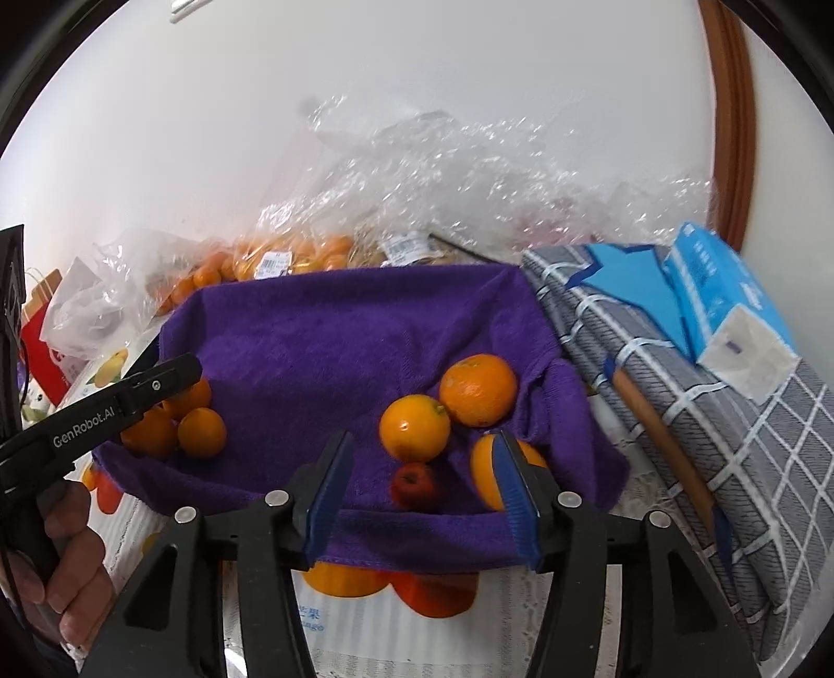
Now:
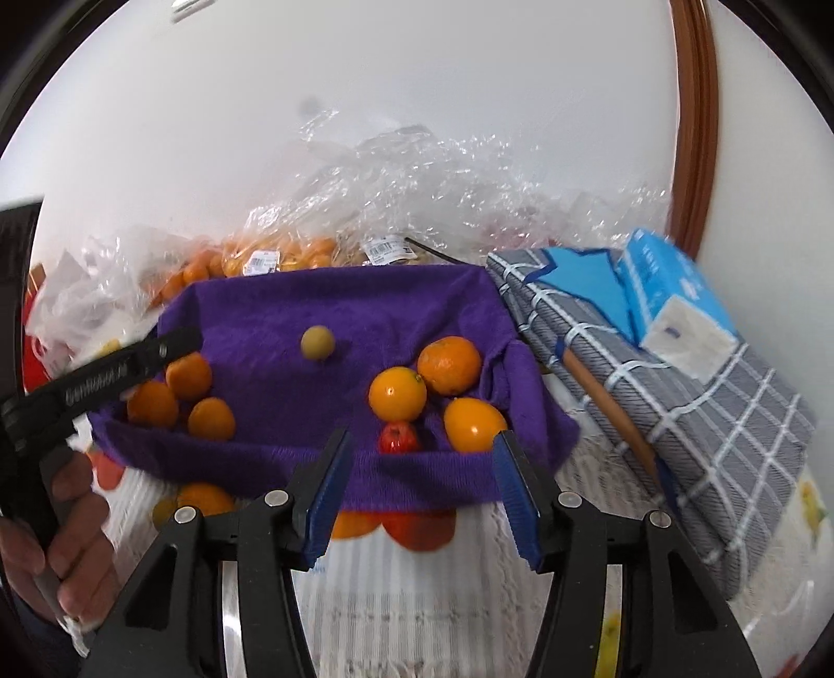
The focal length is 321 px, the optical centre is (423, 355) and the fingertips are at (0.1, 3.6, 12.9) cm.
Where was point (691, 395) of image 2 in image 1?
[748, 420]
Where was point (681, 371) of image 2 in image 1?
[737, 390]
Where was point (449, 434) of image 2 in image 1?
[475, 476]
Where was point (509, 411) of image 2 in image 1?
[550, 449]
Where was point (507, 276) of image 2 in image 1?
[547, 278]
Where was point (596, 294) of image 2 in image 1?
[646, 299]
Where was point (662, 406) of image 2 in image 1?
[727, 445]
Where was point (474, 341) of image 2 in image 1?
[508, 359]
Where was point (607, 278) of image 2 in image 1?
[655, 279]
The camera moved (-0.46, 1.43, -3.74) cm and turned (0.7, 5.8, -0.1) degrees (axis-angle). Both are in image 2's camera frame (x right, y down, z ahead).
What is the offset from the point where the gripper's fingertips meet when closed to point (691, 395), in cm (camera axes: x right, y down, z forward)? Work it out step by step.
In image 1: (748, 420)
Lens distortion: too large to triangulate
Estimated depth: about 18.3 cm
Right of the camera: about 20.8 cm
Down from the camera: about 3.1 cm
From the fingertips = (right, down, depth) - fingertips = (20.8, 3.1, 18.3) - (0.1, 3.6, 12.9) = (20.7, -0.5, 5.4) cm
Between the fingers? no
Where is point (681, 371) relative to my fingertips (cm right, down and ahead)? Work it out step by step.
In image 1: (737, 390)
Lens distortion: too large to triangulate
Estimated depth: about 20.3 cm
Right of the camera: about 21.4 cm
Down from the camera: about 1.3 cm
From the fingertips = (right, down, depth) - fingertips = (21.4, 1.3, 20.3) - (0.1, 3.6, 12.9) = (21.3, -2.3, 7.4) cm
Between the fingers? no
